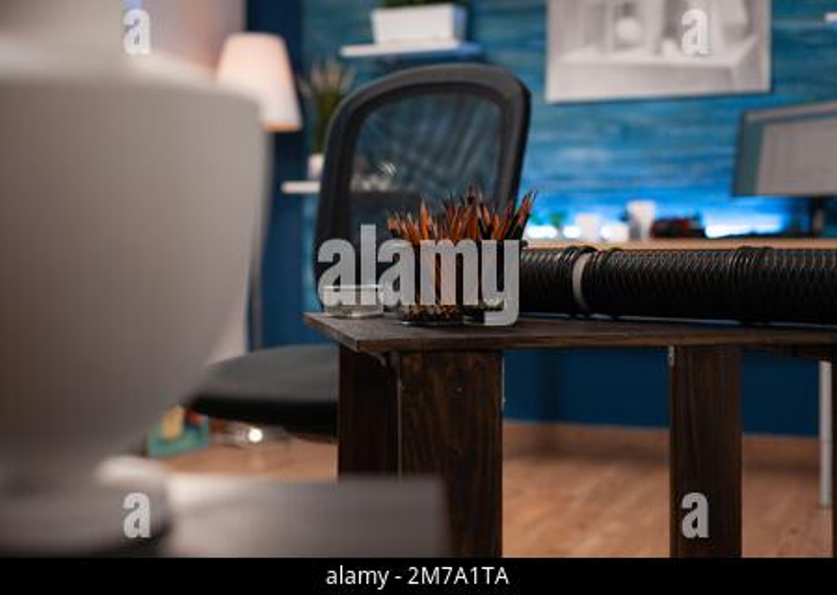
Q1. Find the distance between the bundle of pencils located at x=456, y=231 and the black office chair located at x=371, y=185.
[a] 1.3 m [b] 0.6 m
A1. a

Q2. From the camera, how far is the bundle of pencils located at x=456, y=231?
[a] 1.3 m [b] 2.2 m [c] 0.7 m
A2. b

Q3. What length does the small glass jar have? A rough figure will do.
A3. 0.1 m

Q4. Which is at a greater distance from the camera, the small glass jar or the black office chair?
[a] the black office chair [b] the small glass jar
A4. a

